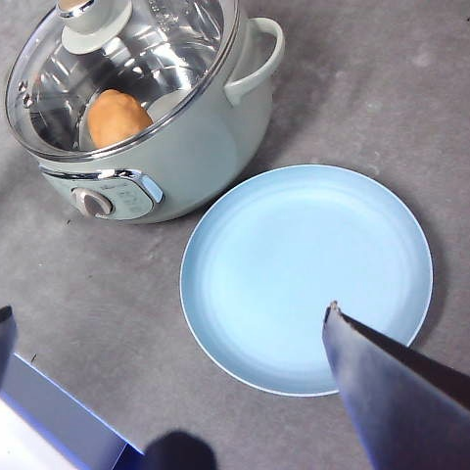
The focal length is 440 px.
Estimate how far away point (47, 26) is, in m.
0.47
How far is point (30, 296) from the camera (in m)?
0.51
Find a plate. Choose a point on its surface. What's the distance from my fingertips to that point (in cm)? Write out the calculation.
Where the fingertips would meet: pixel (170, 318), depth ≈ 13.4 cm
Plate: pixel (306, 273), depth ≈ 38.3 cm
Forward = object depth − fingertip depth = 38.3 − 13.4 = 24.9 cm
Right of the fingertips ≈ 11.8 cm
Down from the fingertips ≈ 0.9 cm
Distance = √(forward² + right² + down²) = √(24.9² + 11.8² + 0.9²) = 27.6 cm
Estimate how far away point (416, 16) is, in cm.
45.8
